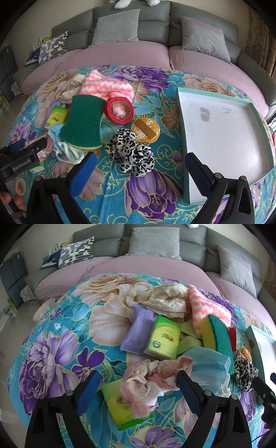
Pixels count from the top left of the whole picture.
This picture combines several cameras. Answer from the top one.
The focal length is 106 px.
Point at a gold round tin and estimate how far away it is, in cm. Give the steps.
Pixel: (145, 129)
Edge pixels: (131, 129), (160, 131)
Span in pixels = sqrt((160 - 131)^2 + (131 - 129)^2) = 29 px
Physical span ≈ 4.9 cm
Distance from the camera = focal length * physical span / span in pixels = 106 * 4.9 / 29 = 17.9 cm
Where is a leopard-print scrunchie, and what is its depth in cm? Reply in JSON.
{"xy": [132, 153], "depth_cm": 12.8}
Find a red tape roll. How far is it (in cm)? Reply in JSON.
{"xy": [119, 110], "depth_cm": 20.8}
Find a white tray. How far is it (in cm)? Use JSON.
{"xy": [224, 137], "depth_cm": 17.3}
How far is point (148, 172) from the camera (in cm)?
14.0
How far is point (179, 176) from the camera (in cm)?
14.6
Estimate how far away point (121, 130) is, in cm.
17.8
